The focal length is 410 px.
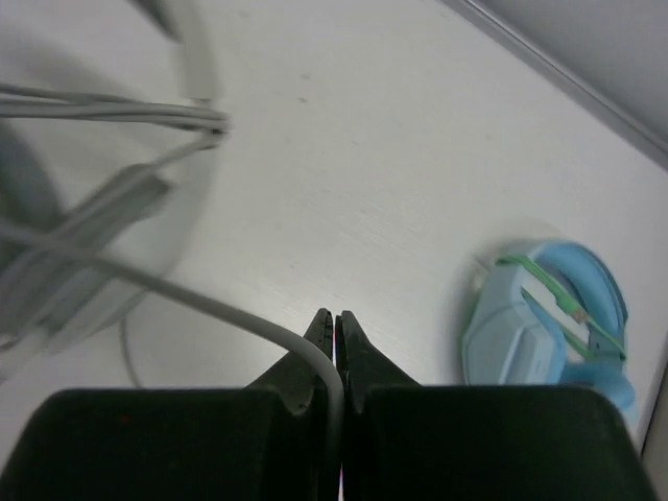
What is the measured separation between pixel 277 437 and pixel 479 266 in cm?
45.1

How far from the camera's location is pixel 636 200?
20.96 inches

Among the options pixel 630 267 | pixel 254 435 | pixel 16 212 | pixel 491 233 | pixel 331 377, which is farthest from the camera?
pixel 630 267

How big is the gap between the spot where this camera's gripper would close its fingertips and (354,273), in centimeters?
27.1

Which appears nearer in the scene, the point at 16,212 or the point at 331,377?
the point at 331,377

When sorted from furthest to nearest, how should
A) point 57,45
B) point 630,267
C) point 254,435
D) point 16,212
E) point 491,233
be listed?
point 630,267
point 491,233
point 57,45
point 16,212
point 254,435

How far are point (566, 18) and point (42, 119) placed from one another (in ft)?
1.945

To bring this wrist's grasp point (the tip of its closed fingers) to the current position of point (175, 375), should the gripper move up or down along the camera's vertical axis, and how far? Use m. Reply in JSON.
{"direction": "down", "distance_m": 0.085}

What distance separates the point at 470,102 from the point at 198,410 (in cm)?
51.4

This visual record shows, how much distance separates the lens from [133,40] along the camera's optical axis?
0.389 meters

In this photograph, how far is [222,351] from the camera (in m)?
0.377

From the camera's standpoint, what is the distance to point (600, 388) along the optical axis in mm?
393

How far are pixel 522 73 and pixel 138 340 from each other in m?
0.526

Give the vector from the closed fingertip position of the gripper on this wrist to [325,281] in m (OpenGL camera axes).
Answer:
(-0.012, -0.005, -0.261)

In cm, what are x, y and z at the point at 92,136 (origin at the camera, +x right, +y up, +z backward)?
(-22.4, 10.7, -37.0)

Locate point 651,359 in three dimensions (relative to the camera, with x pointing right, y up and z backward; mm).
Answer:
(395, -134, -512)

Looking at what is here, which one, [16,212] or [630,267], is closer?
[16,212]

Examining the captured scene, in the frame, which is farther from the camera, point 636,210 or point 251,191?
point 636,210

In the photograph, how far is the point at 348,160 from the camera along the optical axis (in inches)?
16.99

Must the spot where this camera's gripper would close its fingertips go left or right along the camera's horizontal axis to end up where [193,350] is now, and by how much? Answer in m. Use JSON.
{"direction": "left", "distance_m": 0.130}

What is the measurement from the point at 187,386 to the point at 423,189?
0.309 meters

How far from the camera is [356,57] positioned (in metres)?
0.449

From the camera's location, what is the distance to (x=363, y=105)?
444mm

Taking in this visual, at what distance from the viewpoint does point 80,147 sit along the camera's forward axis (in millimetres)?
366

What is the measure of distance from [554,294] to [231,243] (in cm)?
31.3

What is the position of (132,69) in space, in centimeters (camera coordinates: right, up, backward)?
(-19.6, 17.4, -38.6)

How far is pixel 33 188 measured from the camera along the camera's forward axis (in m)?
0.352
